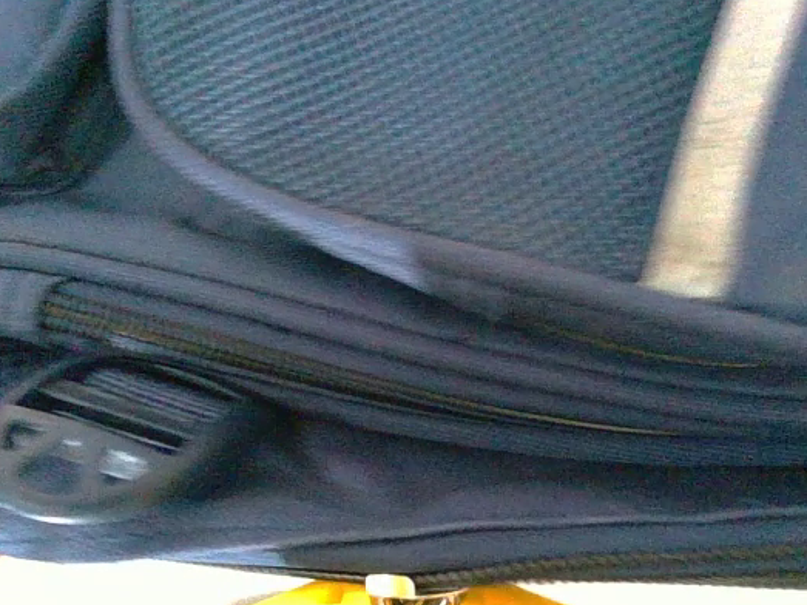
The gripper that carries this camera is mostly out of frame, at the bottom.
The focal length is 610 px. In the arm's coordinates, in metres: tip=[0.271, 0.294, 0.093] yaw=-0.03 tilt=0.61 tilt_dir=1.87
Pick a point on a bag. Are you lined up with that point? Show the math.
Bag: pixel (554, 209)
Where the gripper would land if it went straight down: (418, 602)
Offset right in the image: about 0.022 m
Offset up in the image: about 0.061 m
Image right, in the arm's axes = (cos(yaw), sin(yaw)) = (cos(-0.03), sin(-0.03)) = (1.000, -0.030)
Image up, in the arm's axes = (-sin(yaw), cos(yaw)) = (0.030, 1.000)
Move = offset right * image right + offset up * image up = 0.022 * (1.000, -0.030) + 0.061 * (0.030, 1.000) = (0.024, 0.060) m
Goal = tip + move = (0.271, 0.294) + (0.024, 0.060) = (0.295, 0.354) m
Length of the move = sqrt(0.024^2 + 0.060^2) = 0.065 m
Lined up (within 0.02 m)? 0.065 >= 0.02, so no
